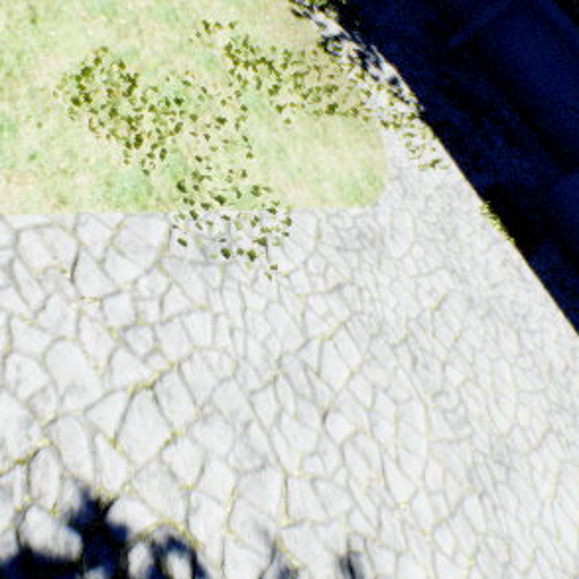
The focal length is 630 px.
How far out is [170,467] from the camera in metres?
4.86

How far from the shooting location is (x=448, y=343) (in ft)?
28.5

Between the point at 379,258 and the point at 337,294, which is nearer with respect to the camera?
the point at 337,294

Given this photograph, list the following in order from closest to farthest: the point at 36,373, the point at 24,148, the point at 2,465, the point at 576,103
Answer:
the point at 2,465 < the point at 36,373 < the point at 24,148 < the point at 576,103

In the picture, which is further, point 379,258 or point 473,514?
point 379,258

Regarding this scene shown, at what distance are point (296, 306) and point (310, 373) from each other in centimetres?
77

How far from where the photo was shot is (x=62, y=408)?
446cm

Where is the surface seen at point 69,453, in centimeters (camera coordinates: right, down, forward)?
(-152, 110, 435)

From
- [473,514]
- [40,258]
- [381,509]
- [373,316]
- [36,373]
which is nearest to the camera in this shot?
[36,373]

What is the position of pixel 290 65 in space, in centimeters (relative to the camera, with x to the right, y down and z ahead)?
(0, -375, 1019)

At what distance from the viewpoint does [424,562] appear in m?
6.27

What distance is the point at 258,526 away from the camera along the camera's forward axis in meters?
5.17

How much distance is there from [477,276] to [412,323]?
8.59 ft

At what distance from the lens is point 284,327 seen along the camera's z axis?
21.7ft

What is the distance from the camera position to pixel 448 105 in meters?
14.7

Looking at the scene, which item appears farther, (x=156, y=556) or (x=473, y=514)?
(x=473, y=514)

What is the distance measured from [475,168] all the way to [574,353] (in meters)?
4.18

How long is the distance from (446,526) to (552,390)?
406cm

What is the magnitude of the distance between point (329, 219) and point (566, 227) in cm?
811

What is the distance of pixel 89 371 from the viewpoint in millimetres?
4756

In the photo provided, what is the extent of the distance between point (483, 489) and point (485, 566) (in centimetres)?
86

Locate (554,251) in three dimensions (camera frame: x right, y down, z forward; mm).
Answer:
(5282, -894, 13698)

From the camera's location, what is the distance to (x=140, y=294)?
18.0ft
